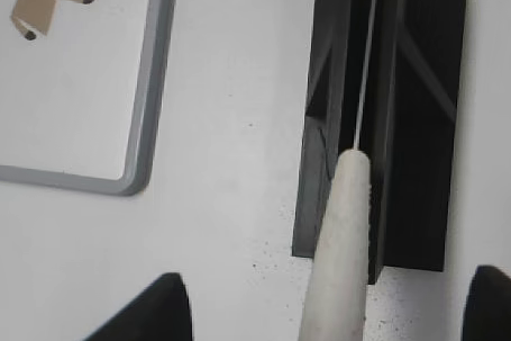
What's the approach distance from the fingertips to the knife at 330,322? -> Approximately 16 mm.
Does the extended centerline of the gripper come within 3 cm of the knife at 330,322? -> Yep.
